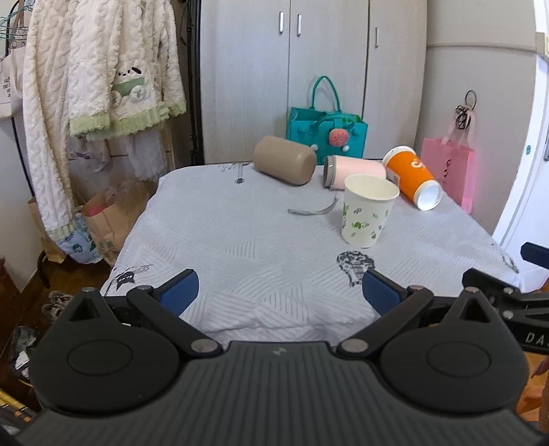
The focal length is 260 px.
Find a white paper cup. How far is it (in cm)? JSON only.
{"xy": [370, 197], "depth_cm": 28.0}
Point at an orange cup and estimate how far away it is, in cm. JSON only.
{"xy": [407, 171], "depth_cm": 44.3}
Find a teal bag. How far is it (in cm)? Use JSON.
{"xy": [309, 127], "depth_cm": 85.4}
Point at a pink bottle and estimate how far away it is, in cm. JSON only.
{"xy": [338, 167], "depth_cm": 43.7}
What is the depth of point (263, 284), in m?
0.262
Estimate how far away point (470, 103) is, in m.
0.758
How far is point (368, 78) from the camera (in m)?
0.974
